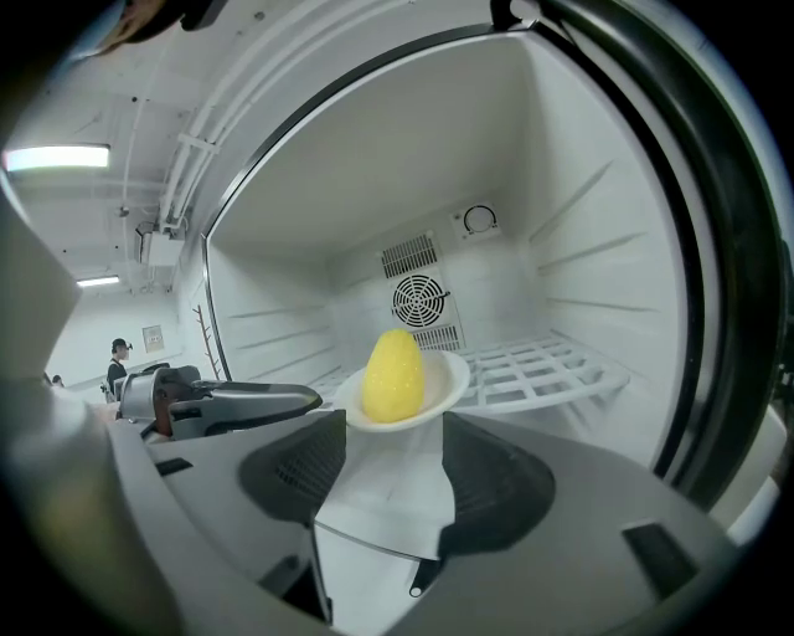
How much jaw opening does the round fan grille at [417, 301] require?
8.2 centimetres.

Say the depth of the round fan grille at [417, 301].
28.3 centimetres.

